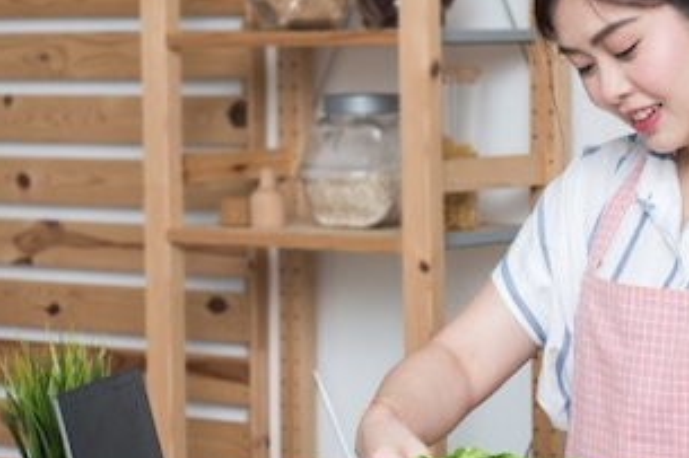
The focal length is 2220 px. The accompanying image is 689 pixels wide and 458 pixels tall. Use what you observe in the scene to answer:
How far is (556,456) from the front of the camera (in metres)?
3.90

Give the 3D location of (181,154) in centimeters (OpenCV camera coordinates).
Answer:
(-29, -13, 395)

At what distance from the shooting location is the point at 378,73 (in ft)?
13.5

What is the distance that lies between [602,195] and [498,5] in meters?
1.24

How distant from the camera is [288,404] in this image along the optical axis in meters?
4.24

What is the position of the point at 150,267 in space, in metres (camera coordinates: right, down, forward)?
(-0.35, 0.07, 3.97)

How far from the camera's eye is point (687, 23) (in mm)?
2512

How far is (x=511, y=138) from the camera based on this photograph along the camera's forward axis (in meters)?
3.95

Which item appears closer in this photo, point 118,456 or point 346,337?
point 118,456

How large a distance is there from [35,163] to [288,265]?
635 mm

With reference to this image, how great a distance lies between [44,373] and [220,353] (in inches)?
69.7

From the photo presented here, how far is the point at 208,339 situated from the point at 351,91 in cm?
58

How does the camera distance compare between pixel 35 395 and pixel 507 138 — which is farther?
pixel 507 138

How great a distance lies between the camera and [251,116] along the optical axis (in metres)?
4.22

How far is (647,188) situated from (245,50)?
1.65 meters

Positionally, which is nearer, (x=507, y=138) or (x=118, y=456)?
(x=118, y=456)

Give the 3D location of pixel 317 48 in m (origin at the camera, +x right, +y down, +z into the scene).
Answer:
(-0.05, -0.34, 4.20)

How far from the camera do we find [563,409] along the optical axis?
2.84m

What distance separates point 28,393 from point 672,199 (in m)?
0.80

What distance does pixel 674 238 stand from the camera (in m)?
2.64

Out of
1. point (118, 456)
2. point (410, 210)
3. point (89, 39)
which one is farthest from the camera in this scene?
point (89, 39)

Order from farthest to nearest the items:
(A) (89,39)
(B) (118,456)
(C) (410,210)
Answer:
(A) (89,39)
(C) (410,210)
(B) (118,456)

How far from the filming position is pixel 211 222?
4.33 meters
